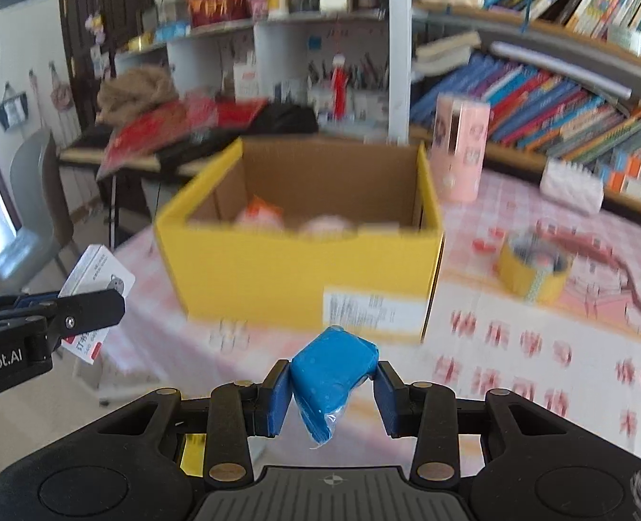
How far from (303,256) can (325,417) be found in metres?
0.17

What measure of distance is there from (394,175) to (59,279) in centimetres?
198.1

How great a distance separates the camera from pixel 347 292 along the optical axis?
0.29 metres

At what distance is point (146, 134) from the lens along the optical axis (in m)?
0.83

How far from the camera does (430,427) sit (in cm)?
7.0

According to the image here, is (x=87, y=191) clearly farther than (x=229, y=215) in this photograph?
Yes

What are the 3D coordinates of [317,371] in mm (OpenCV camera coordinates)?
(-1, 41, 126)

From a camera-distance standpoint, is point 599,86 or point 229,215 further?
point 599,86

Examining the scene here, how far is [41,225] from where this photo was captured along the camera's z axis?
43.79 inches

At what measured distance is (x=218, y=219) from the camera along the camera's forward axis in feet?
1.31

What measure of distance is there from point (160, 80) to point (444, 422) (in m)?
1.24

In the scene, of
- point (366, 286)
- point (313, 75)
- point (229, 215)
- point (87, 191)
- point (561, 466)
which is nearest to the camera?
point (561, 466)

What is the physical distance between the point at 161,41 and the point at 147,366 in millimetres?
1068

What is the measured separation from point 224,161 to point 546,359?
1.347 ft

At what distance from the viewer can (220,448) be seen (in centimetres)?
6.2

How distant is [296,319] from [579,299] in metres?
0.34

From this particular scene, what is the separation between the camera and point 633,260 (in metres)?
0.40

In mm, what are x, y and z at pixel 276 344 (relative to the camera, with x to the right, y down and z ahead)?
(-41, 77, 319)

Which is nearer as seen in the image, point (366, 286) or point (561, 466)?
point (561, 466)

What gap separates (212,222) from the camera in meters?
0.39

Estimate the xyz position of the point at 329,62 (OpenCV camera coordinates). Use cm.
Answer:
(2.2, -60.8, 96.6)

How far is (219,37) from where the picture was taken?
1.09 meters

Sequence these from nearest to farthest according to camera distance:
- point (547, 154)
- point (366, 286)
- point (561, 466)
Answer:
1. point (561, 466)
2. point (366, 286)
3. point (547, 154)
